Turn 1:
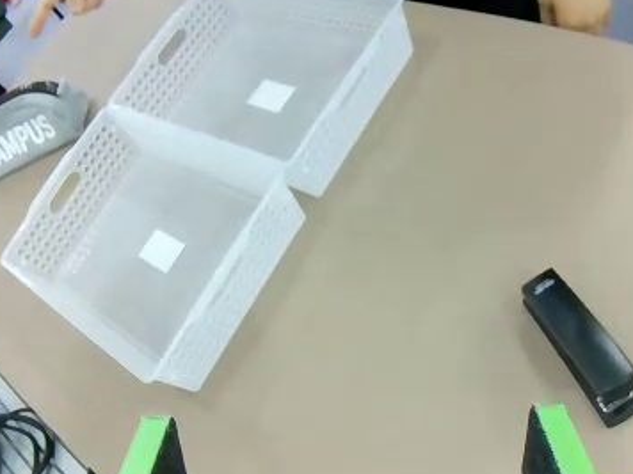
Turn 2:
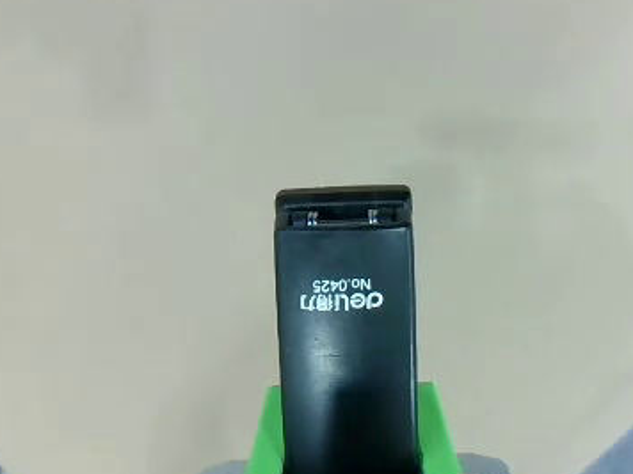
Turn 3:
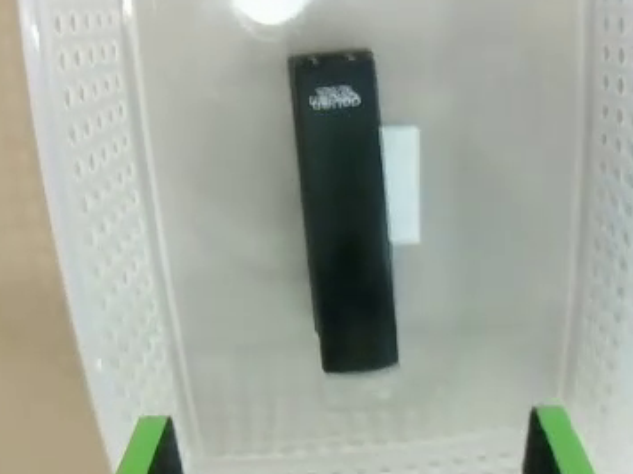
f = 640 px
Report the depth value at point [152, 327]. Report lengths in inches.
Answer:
About 10.5 inches
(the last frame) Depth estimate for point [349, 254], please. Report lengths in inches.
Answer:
About 8.7 inches
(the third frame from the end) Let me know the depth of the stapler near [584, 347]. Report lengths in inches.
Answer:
About 15.5 inches
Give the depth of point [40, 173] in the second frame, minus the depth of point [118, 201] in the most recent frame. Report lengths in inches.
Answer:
3.9 inches
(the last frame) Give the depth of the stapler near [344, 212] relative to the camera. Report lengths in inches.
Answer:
About 8.6 inches
